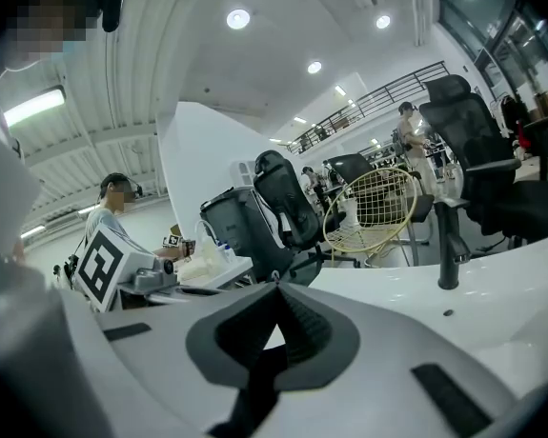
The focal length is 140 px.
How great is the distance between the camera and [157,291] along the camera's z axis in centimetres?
11.7

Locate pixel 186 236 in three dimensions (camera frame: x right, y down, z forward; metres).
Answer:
(-0.965, 0.198, 1.452)

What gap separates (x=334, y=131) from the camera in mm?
4954

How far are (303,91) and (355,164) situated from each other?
227.52 inches

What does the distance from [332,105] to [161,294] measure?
22.955 ft

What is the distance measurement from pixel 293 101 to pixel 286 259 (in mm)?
6378

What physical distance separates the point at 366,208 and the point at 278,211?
660 millimetres

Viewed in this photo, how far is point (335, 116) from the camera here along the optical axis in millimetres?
4785

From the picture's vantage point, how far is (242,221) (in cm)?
137.3

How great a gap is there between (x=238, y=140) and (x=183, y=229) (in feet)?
8.491

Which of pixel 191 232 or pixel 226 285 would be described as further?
pixel 191 232

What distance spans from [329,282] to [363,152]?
607.3cm

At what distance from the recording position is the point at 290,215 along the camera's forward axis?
1.130m

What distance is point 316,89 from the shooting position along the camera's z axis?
4.301m

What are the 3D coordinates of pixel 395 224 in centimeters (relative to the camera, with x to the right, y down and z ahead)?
(68.6, 3.4, 66.2)

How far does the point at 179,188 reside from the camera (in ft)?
4.926

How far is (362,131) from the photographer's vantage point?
4.225 metres

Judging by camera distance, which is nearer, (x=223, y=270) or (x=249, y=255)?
(x=223, y=270)

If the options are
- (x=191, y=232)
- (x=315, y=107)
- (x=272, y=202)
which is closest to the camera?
(x=272, y=202)

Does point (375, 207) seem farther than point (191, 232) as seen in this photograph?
No

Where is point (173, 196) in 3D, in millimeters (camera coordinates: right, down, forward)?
(-1137, -247, 1445)

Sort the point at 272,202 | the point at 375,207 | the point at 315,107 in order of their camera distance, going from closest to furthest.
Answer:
the point at 375,207 < the point at 272,202 < the point at 315,107

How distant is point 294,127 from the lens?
596.2 centimetres
